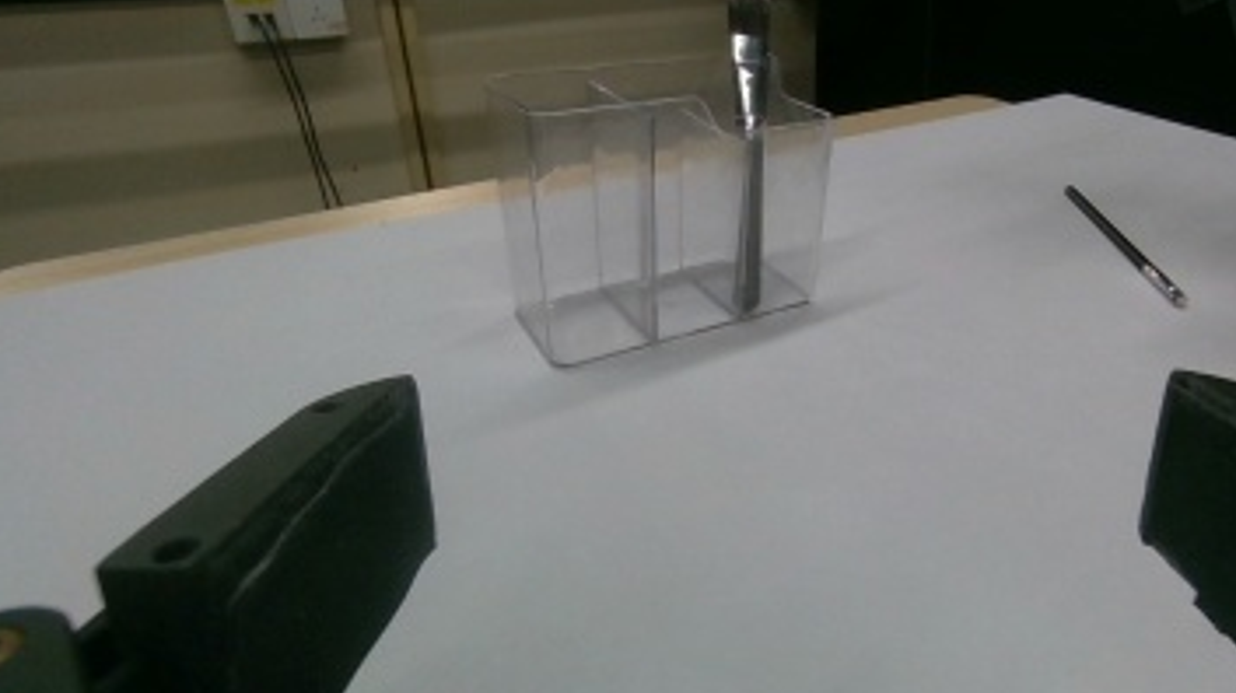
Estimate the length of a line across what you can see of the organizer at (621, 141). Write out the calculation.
Actual span ~ 12.9 cm
Edges: (507, 223), (823, 186)
Span in pixels = sqrt((823 - 507)**2 + (223 - 186)**2) = 318 px
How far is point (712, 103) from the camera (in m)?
0.335
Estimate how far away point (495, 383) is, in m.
0.291
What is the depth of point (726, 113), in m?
0.336
